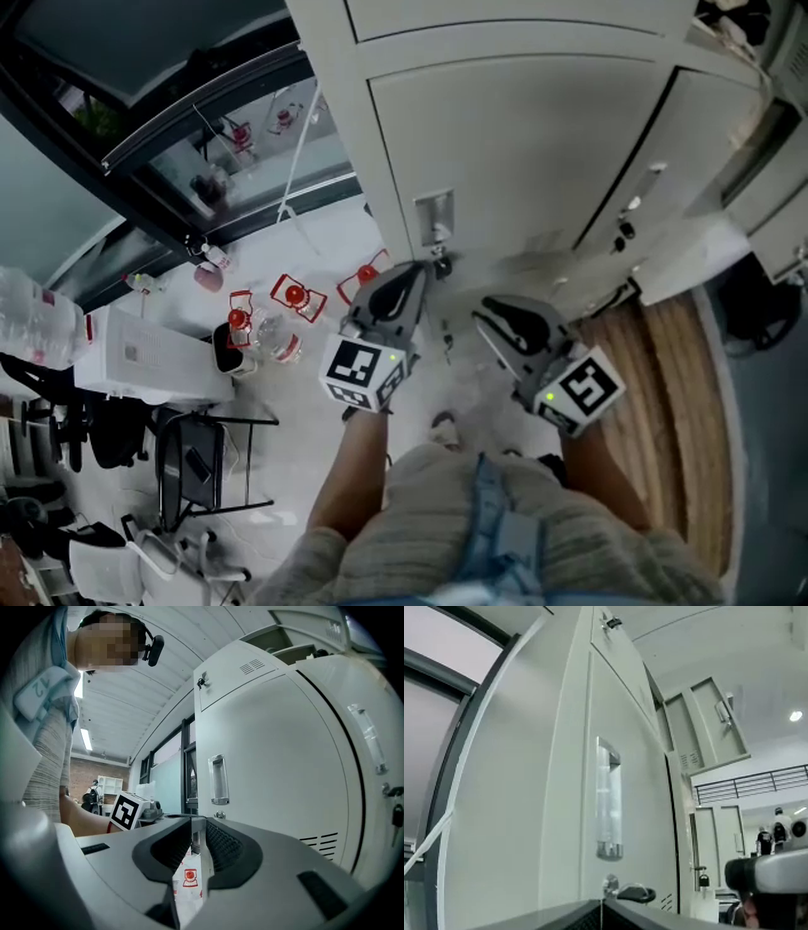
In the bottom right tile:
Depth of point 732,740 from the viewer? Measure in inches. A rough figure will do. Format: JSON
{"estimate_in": 21}
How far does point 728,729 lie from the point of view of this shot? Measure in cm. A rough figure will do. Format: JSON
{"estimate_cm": 56}
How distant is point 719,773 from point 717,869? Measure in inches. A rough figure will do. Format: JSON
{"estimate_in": 217}
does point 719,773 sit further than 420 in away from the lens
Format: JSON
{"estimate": false}
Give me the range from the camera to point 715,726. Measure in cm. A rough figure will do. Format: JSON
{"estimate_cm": 59}
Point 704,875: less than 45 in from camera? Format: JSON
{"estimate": true}
